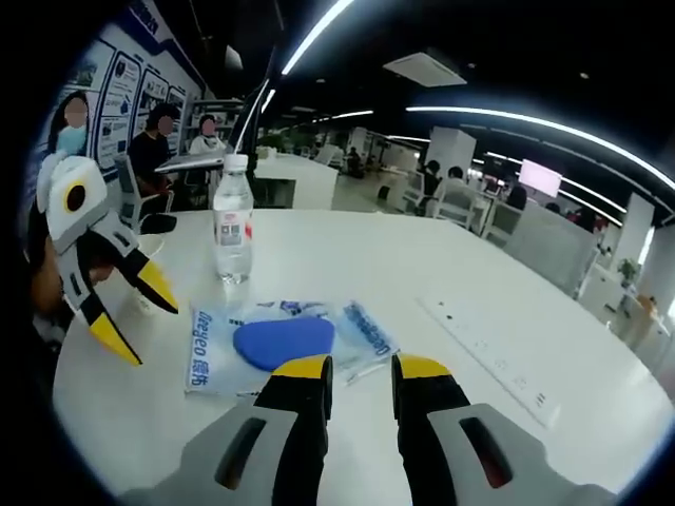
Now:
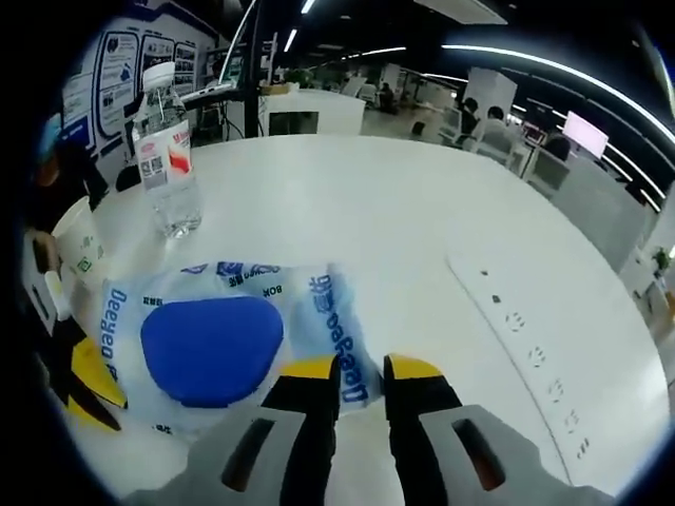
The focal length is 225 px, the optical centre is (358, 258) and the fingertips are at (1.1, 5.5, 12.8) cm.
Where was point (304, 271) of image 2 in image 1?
[337, 304]
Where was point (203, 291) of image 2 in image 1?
[277, 316]
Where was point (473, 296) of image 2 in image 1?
[443, 324]
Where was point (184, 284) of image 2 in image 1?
[260, 313]
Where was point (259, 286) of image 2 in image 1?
[313, 313]
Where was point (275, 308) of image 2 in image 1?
[329, 323]
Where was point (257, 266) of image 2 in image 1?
[309, 303]
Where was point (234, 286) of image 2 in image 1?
[296, 314]
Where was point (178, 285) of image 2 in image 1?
[256, 313]
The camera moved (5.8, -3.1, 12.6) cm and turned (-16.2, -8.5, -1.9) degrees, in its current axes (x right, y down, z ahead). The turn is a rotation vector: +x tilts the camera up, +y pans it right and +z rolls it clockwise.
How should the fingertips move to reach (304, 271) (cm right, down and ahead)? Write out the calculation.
Same point in image 1: (337, 304)
Lens distortion: small
With the camera's turn undone = (337, 304) rotated by (16.2, 8.5, 1.9) degrees = (370, 239)
Parallax in x = 370 - 304 = 66 px
Pixels from centre = 370 - 358 = 12 px
Depth = (focal length * move right - pixels from centre * move ahead) / parallax = (225 * 5.8 - 12 * 12.6) / 66 = (1305 - 151.2) / 66 = 1153.8 / 66 = 17.5 cm
Right of the camera ~ -4.3 cm
Down from the camera ~ 1.1 cm
Offset = (right, down, depth) - fingertips = (-4.3, 1.1, 17.5) - (1.1, 5.5, 12.8) = (-5.4, -4.4, 4.7) cm
Between the fingers? no
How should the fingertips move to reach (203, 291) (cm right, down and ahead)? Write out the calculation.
Same point in image 1: (277, 316)
Lens distortion: too large to triangulate
Depth by eye ~ 13.5 cm
Right of the camera ~ -11.5 cm
Down from the camera ~ 2.5 cm
Offset = (right, down, depth) - fingertips = (-11.5, 2.5, 13.5) - (1.1, 5.5, 12.8) = (-12.6, -3.0, 0.7) cm
Between the fingers? no
